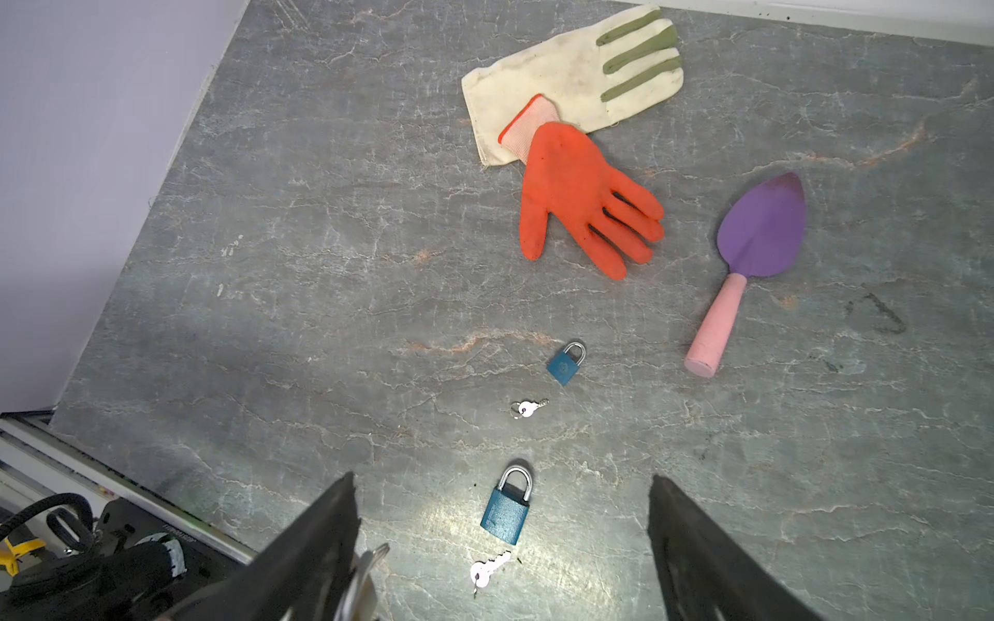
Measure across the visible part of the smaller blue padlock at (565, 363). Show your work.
Real size: about 4.5 cm
Endpoints: (554, 377), (583, 343)
Apparent size = sqrt((583 - 554)^2 + (377 - 343)^2) = 45 px
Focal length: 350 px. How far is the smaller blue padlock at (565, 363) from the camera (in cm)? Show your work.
Distance from the camera = focal length * real size / apparent size = 350 * 4.5 / 45 = 35.0 cm
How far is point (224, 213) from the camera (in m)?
0.470
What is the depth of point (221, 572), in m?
0.368
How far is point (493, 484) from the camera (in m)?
0.349
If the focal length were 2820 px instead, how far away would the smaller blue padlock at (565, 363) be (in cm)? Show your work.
Distance from the camera = focal length * real size / apparent size = 2820 * 4.5 / 45 = 282.0 cm
